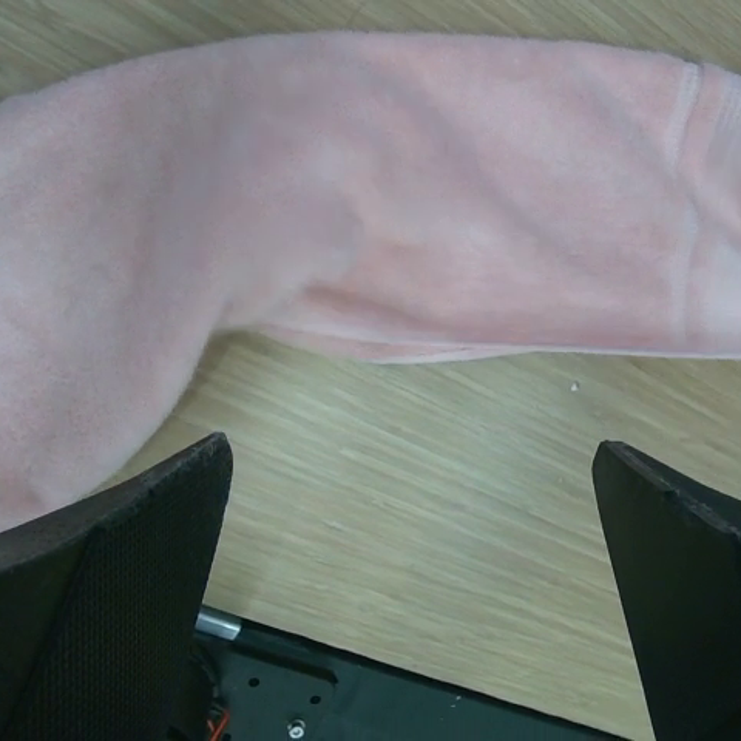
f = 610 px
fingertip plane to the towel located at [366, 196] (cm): 20
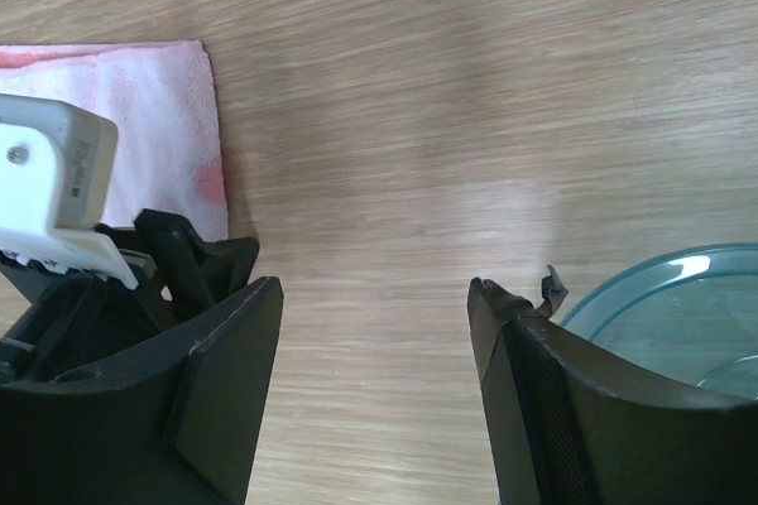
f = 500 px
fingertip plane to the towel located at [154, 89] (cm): 18
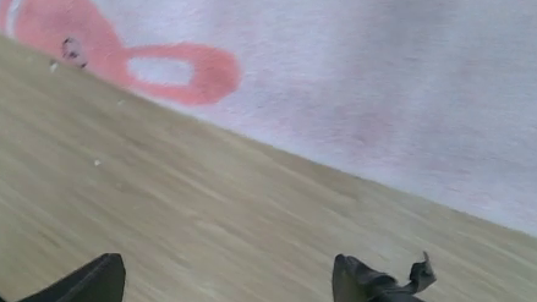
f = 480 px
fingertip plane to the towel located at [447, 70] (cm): 11
